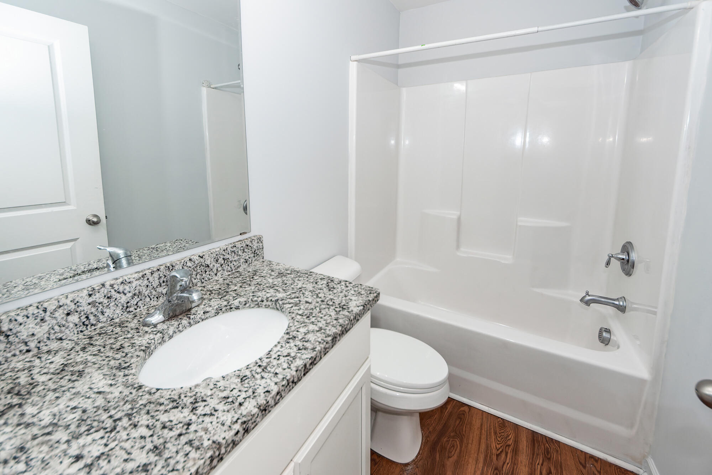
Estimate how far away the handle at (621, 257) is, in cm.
126.2
